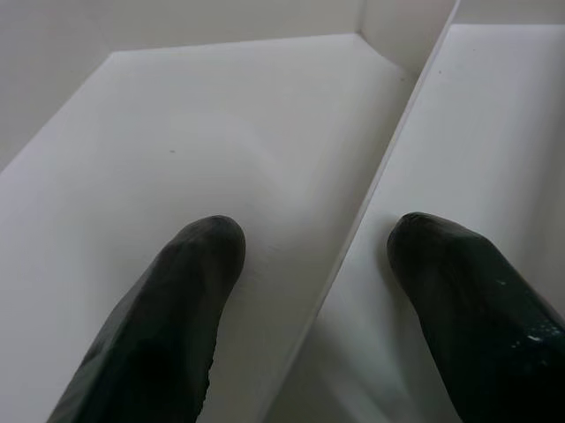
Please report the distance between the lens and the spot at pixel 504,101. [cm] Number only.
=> 13.7
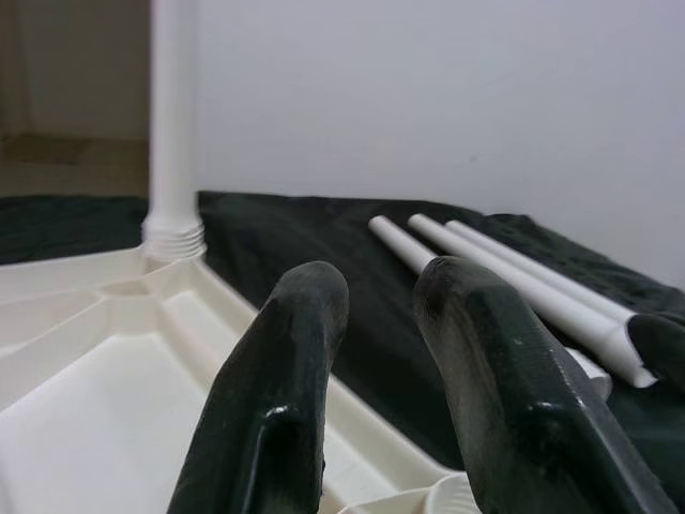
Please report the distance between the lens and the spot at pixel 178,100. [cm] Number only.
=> 39.2
